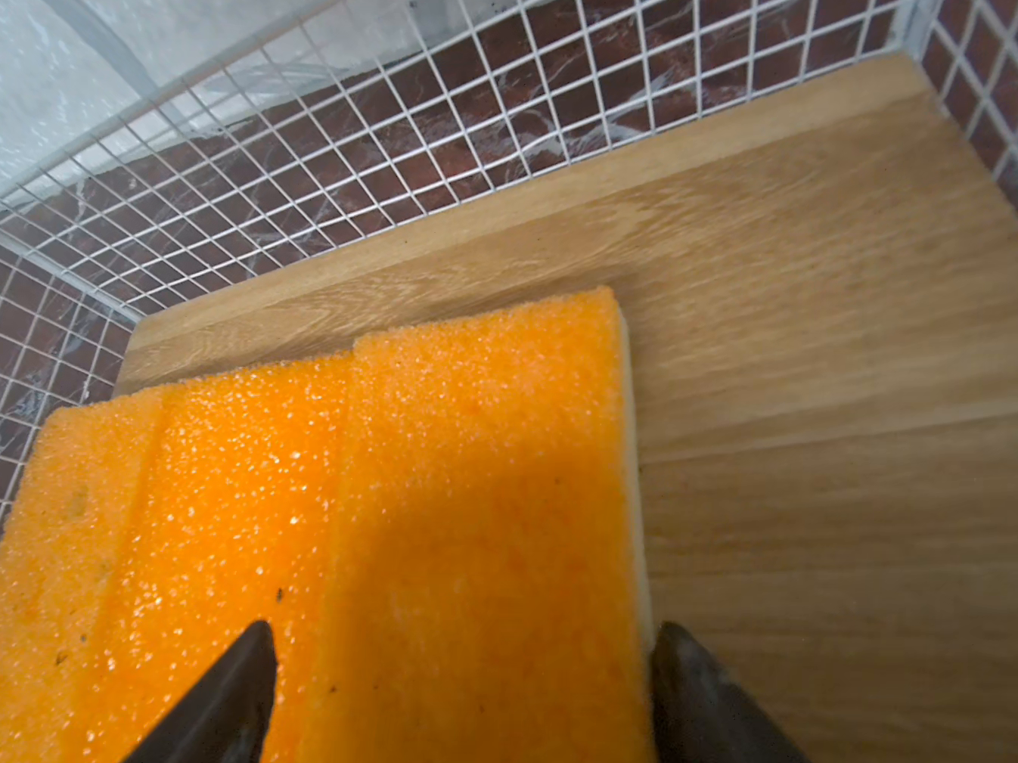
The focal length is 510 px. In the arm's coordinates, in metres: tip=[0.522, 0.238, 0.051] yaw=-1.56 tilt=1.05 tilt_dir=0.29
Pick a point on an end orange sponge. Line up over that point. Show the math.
End orange sponge: pixel (479, 482)
Going straight down, the gripper lands at: (457, 644)
Gap right in the image ≈ 0.005 m
Gap up in the image ≈ 0.029 m
Image right, in the arm's axes = (cos(yaw), sin(yaw)) = (cos(-1.56), sin(-1.56)) = (0.011, -1.000)
Image up, in the arm's axes = (-sin(yaw), cos(yaw)) = (1.000, 0.011)
Move = gap right × image right + gap up × image up = 0.005 × (0.011, -1.000) + 0.029 × (1.000, 0.011) = (0.029, -0.005) m
Target = tip + move = (0.522, 0.238) + (0.029, -0.005) = (0.551, 0.233) m
Distance to move = √(0.029² + (-0.005)²) = 0.029 m
Lined up already (within 0.02 m)? 0.029 ≥ 0.02, so no
